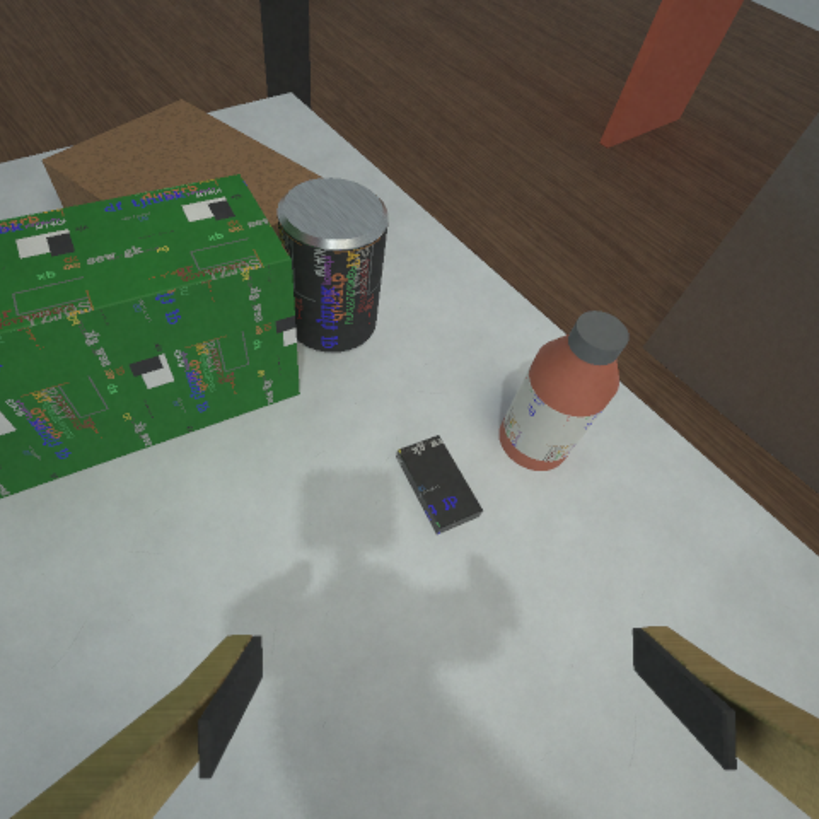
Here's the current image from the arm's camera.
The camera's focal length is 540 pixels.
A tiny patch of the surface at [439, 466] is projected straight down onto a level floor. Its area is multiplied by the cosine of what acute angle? 0°
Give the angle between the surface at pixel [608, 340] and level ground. 1°
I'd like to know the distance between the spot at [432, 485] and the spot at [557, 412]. 9.3 centimetres
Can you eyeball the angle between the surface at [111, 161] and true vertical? 90°
